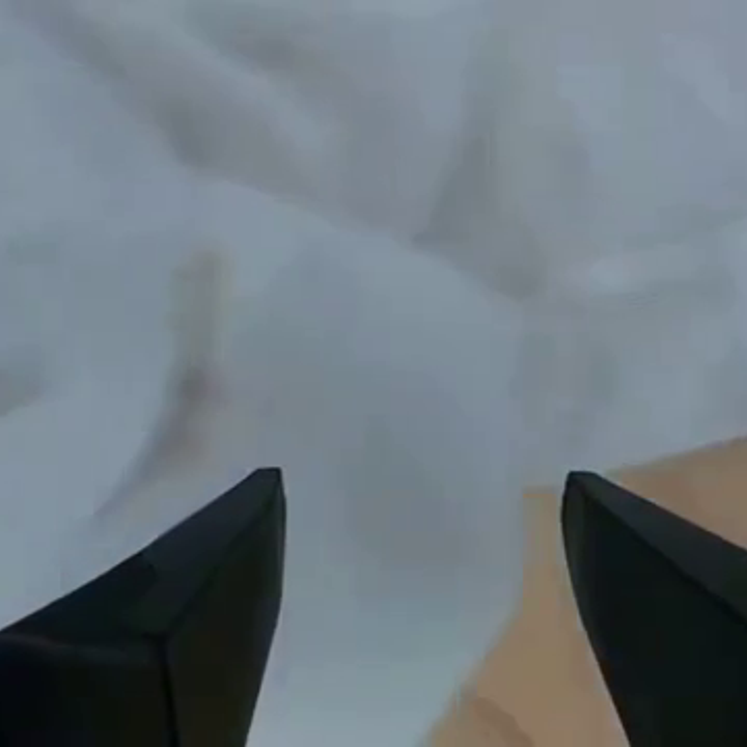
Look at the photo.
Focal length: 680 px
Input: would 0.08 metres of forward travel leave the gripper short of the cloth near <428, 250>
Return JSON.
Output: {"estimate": true}
